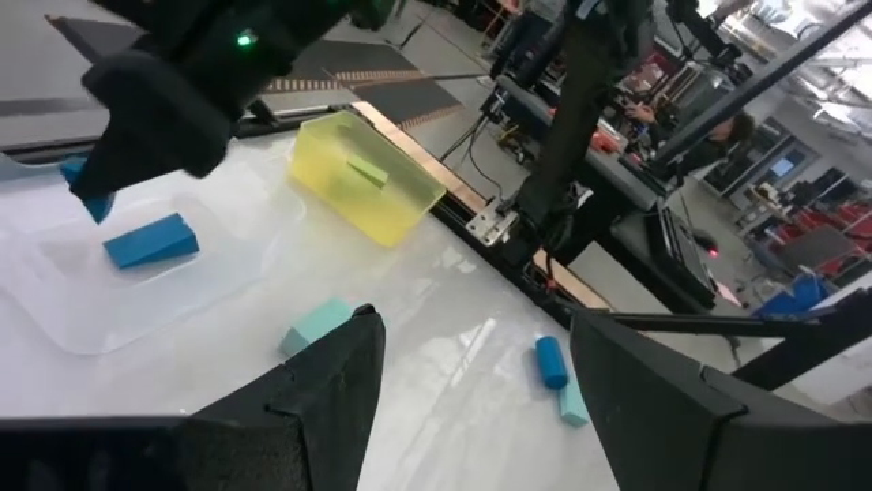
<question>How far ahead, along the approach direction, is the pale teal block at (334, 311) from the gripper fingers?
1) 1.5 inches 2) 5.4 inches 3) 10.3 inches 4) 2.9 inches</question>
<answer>3) 10.3 inches</answer>
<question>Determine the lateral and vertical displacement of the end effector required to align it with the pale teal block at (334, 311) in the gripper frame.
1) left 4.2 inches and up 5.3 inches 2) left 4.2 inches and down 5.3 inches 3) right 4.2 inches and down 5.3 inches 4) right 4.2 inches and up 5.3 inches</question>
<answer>2) left 4.2 inches and down 5.3 inches</answer>
